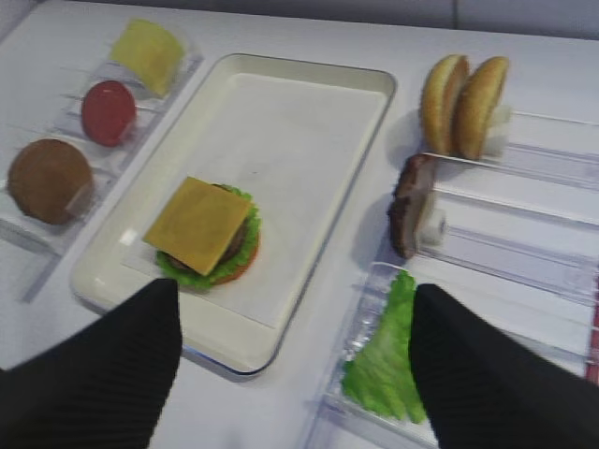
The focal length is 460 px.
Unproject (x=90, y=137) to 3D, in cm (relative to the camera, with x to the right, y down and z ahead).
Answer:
(-26.1, -9.0, 56.7)

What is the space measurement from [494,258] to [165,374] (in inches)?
14.03

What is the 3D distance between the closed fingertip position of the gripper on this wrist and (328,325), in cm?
29.8

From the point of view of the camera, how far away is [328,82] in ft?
1.88

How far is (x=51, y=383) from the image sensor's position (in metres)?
0.07

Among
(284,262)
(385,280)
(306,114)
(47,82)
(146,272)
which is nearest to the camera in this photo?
(385,280)

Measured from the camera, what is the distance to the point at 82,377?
2.81 inches

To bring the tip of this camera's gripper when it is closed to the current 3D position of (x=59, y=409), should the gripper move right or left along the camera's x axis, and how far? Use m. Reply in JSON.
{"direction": "left", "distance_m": 0.033}

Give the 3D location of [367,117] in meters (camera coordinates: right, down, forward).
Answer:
(0.076, -0.108, 0.529)

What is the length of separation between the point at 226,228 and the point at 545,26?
43.0 cm

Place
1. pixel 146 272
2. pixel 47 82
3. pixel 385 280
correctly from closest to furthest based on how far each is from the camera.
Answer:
pixel 385 280 → pixel 146 272 → pixel 47 82

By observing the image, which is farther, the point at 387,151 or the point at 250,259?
the point at 387,151

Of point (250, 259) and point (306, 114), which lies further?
point (306, 114)

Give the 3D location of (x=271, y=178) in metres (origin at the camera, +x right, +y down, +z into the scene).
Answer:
(-0.034, -0.037, 0.515)

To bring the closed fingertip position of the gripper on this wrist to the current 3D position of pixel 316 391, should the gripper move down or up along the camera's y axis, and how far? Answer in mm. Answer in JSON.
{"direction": "down", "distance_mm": 126}

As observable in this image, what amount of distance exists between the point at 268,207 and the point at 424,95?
0.20m

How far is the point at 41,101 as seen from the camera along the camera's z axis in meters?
0.72

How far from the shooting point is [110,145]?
589mm

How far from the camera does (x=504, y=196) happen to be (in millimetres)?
433

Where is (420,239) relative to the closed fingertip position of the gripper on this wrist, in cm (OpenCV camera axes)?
(10.4, 0.0, 27.6)

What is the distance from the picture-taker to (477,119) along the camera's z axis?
39.1cm

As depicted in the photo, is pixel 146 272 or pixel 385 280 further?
pixel 146 272

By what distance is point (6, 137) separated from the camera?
27.35 inches

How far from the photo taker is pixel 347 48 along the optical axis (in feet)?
1.98

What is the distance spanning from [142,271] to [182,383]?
0.13 metres

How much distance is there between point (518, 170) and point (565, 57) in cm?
16.4

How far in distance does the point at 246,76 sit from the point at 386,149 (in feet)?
0.78
